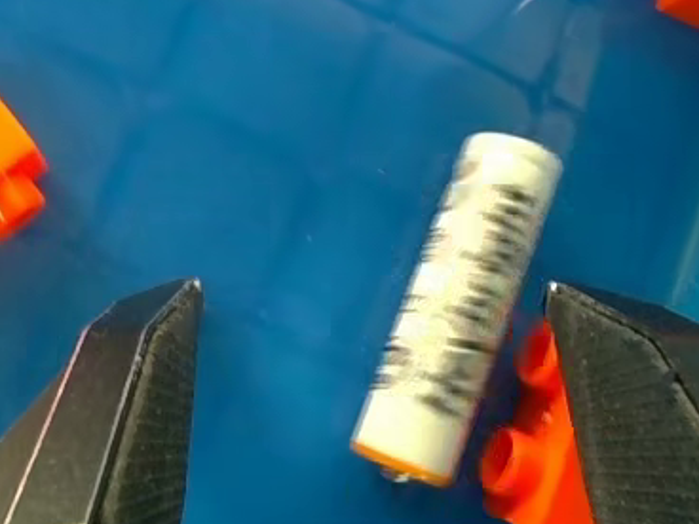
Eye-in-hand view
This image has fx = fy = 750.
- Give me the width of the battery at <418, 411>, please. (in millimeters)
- 16 millimeters
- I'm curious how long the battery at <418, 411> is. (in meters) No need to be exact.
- 0.06 meters
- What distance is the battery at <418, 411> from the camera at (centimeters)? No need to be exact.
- 11 centimeters
